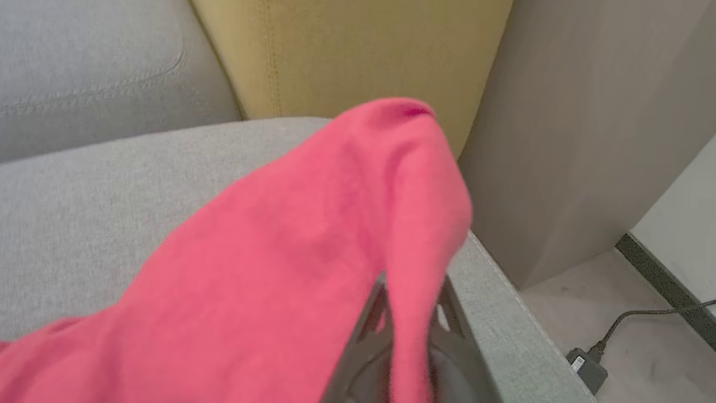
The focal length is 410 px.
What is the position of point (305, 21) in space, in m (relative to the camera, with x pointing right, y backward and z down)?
(-0.045, -0.387, -0.159)

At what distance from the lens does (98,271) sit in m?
0.22

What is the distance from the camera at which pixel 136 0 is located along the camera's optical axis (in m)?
0.50

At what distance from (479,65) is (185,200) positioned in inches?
14.25

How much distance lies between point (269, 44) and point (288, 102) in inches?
2.25

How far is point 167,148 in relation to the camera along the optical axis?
31.2 cm

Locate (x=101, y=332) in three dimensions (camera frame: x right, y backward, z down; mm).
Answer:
(-106, -174, 54)

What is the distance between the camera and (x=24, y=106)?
0.38m

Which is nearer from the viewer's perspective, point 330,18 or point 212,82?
point 330,18

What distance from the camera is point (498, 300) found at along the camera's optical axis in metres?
0.23

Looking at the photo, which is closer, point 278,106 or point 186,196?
point 186,196

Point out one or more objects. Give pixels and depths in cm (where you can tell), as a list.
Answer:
- dark cable (704,302)
- garment (248,313)
- yellow backrest (339,9): 38.2 cm

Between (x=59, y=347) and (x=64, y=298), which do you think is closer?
(x=59, y=347)

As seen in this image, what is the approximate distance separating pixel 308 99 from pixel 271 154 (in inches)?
5.70

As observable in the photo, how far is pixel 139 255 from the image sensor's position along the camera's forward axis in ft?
0.76

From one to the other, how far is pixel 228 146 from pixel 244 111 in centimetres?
16.7

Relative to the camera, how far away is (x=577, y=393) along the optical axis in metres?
0.19

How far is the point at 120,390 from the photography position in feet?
0.52
